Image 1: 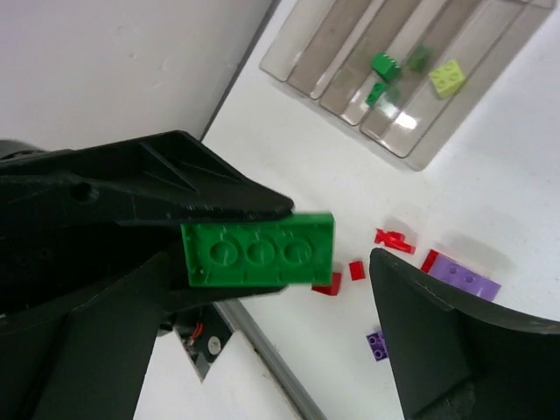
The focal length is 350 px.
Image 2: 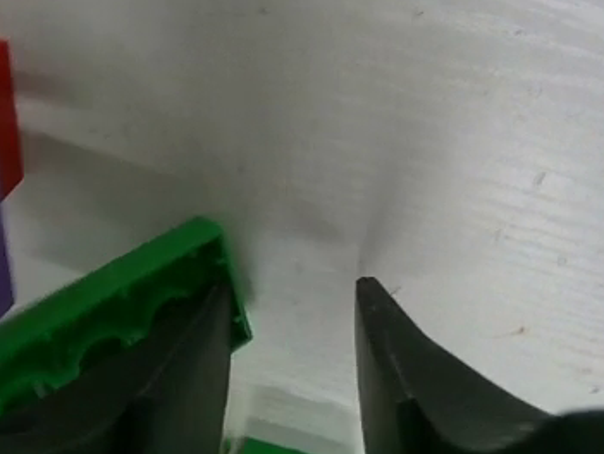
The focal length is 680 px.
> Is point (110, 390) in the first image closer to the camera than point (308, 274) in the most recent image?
Yes.
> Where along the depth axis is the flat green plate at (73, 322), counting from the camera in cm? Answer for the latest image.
13 cm.
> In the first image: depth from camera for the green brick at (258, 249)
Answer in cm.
15 cm.
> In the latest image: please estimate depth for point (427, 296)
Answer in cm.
16 cm.
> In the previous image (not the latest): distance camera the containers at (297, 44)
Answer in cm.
58 cm.
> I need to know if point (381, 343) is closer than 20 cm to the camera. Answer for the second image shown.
Yes.
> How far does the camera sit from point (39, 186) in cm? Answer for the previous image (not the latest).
12 cm.
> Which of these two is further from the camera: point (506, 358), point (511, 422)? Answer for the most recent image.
Point (506, 358).
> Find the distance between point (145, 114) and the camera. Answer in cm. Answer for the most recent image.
14 cm.
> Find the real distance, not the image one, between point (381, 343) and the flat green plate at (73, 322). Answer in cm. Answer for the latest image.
6 cm.
